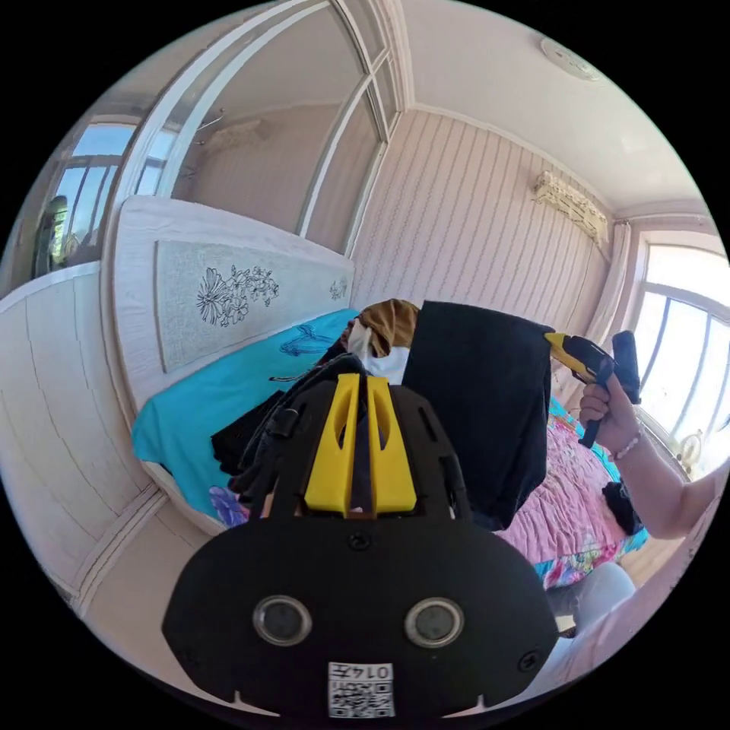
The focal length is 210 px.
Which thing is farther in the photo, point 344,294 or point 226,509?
point 344,294

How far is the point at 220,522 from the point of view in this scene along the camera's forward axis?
0.366m

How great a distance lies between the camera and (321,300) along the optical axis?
1612 mm

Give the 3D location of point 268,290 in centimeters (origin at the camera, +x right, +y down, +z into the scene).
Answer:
(-49.0, -40.1, 94.1)

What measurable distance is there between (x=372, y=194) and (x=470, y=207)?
3.596 feet

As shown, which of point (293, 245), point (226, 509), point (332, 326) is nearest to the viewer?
point (226, 509)

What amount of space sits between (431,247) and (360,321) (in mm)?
1949

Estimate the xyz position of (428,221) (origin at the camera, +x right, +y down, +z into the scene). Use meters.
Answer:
(0.661, -1.640, 1.953)

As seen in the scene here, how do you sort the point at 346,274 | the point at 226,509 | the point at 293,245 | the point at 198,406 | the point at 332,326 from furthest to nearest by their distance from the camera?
the point at 346,274 → the point at 332,326 → the point at 293,245 → the point at 198,406 → the point at 226,509

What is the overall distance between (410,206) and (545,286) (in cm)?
183.7

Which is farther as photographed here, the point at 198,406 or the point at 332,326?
the point at 332,326

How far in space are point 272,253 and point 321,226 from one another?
0.833 metres

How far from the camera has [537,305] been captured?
2028mm

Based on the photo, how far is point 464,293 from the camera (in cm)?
218.9

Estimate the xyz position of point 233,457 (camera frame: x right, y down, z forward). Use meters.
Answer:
(-0.345, 0.218, 0.459)

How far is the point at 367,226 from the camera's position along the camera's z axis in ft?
6.837

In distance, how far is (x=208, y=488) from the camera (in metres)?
0.388

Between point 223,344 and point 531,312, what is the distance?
2.939 m

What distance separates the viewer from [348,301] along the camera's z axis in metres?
2.362

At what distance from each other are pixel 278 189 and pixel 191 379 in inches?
40.88

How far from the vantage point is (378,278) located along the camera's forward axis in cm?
231.6

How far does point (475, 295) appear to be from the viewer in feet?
7.115
